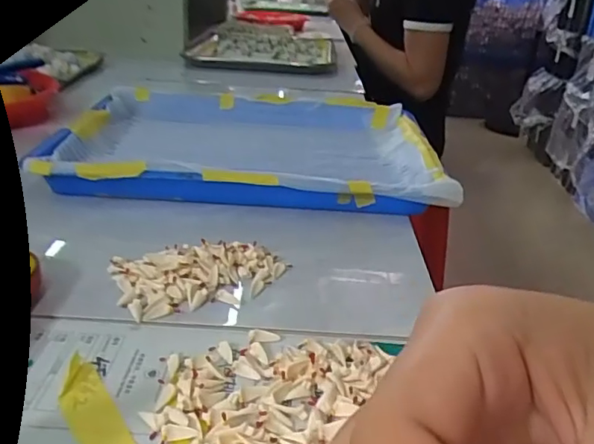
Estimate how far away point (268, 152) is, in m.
0.488
